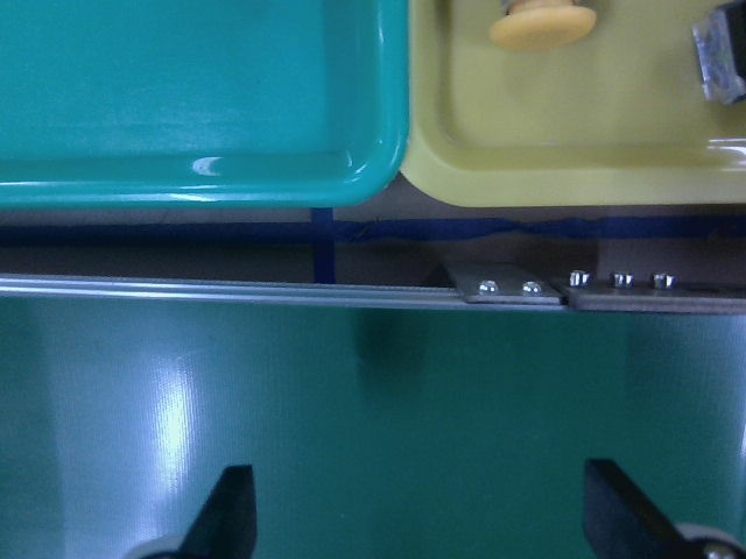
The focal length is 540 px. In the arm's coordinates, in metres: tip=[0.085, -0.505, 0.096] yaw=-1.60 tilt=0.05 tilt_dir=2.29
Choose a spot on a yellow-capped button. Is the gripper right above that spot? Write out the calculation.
Yellow-capped button: pixel (537, 23)
Spot straight below the gripper: (412, 433)
Gap right in the image ≈ 0.049 m
Gap up in the image ≈ 0.143 m
Image right, in the arm's axes = (cos(yaw), sin(yaw)) = (cos(-1.60), sin(-1.60)) = (-0.029, -1.000)
Image up, in the arm's axes = (-sin(yaw), cos(yaw)) = (1.000, -0.029)
Move = gap right × image right + gap up × image up = 0.049 × (-0.029, -1.000) + 0.143 × (1.000, -0.029) = (0.142, -0.053) m
New position = tip + move = (0.085, -0.505) + (0.142, -0.053) = (0.227, -0.558) m
Distance to move = √(0.142² + (-0.053)²) = 0.152 m
Lined up (within 0.02 m)? 0.152 ≥ 0.02, so no
